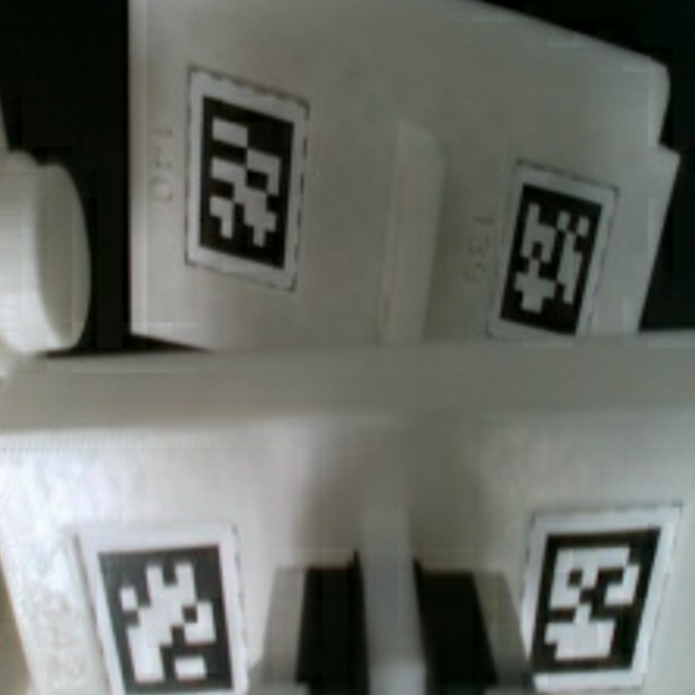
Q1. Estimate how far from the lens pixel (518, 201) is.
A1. 11.7cm.

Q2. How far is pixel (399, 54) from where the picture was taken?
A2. 10.8cm.

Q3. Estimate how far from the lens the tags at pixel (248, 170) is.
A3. 11.3cm.

